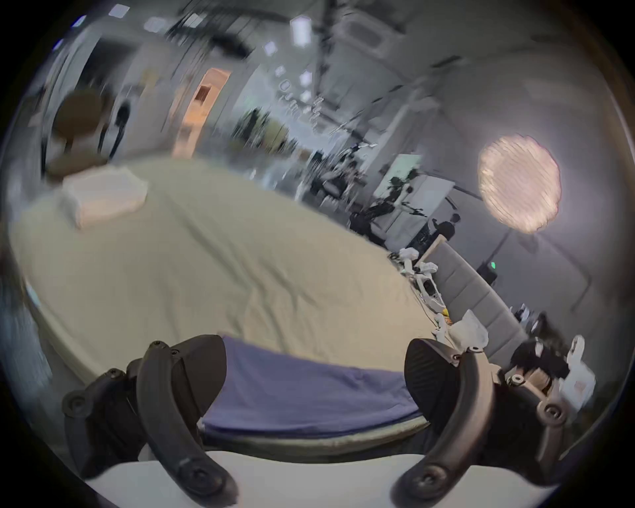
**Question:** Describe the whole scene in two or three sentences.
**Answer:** A bed with a pale yellow-green sheet fills much of the view, with a folded purple cloth near the gripper and a white block-like item at the far left corner. Behind it is a large indoor space with chairs, an orange door, ceiling lights and various equipment. A bright round light shines on the right, above a grey padded headboard.

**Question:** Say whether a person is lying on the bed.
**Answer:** No, nobody is on it.

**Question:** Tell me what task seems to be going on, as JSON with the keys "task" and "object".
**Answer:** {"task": "handling or spreading a cloth on a bed", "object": "purple cloth"}

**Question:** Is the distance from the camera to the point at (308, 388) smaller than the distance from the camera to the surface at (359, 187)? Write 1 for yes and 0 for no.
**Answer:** 1

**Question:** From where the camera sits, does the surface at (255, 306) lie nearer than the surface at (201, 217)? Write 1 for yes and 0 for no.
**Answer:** 1

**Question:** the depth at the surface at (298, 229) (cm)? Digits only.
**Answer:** 79.5

